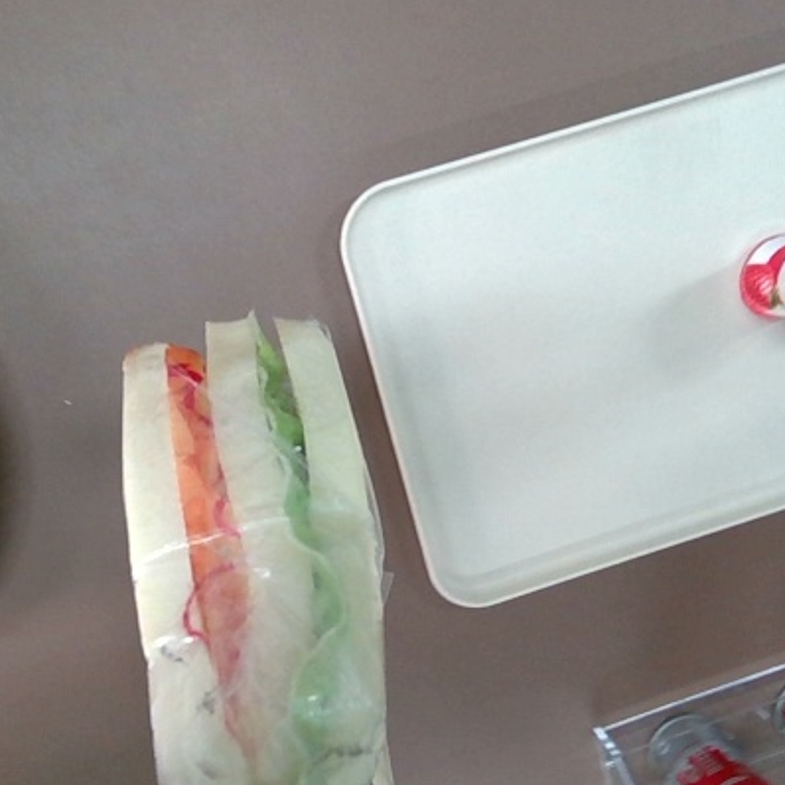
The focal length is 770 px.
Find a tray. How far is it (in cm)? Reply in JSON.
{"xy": [582, 425], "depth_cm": 47.2}
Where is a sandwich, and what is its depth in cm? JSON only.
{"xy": [253, 640], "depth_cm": 12.1}
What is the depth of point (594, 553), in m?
0.498
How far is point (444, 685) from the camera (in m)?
0.514
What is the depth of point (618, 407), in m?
0.472
